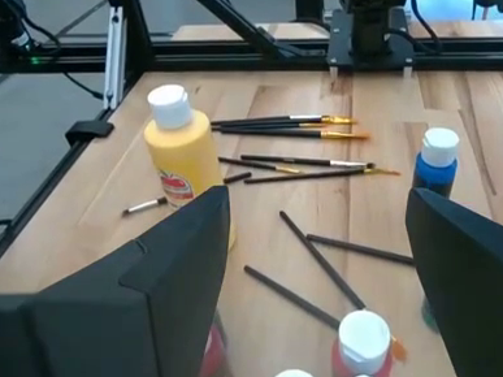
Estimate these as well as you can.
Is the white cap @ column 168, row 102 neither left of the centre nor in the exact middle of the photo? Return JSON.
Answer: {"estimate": "no"}
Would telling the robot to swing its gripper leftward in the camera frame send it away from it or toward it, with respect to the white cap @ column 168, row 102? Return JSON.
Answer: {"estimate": "toward it"}
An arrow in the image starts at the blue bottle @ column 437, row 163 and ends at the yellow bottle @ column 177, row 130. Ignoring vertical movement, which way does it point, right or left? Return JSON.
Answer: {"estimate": "left"}
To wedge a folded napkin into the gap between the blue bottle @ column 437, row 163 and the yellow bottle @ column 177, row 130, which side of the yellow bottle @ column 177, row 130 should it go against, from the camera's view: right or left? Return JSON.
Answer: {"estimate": "right"}
